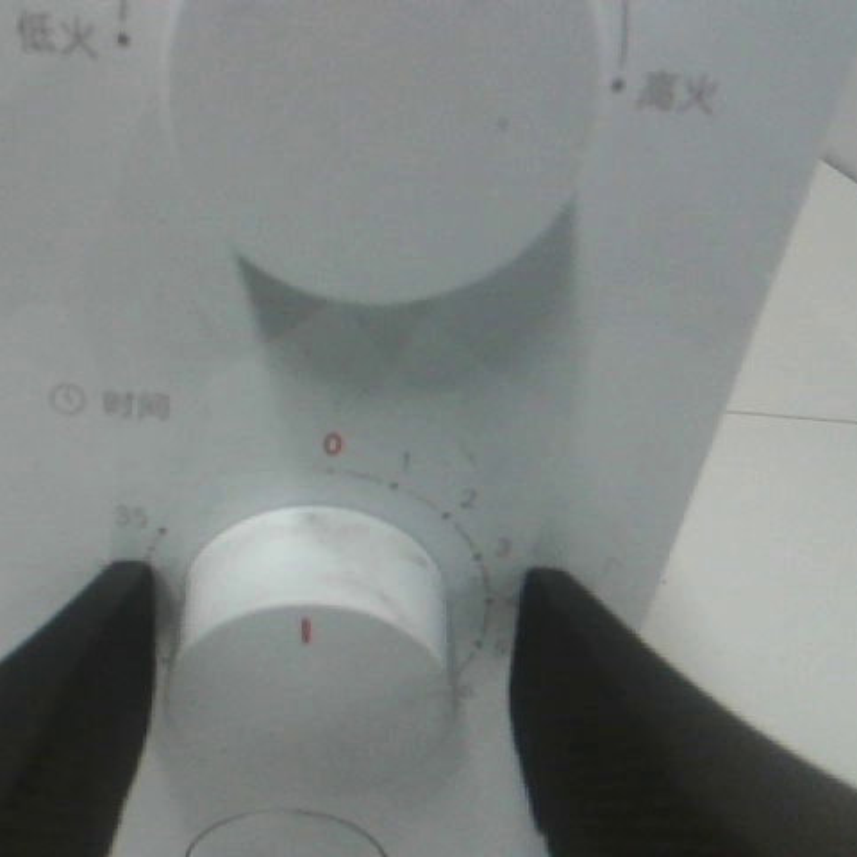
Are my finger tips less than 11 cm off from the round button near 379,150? yes
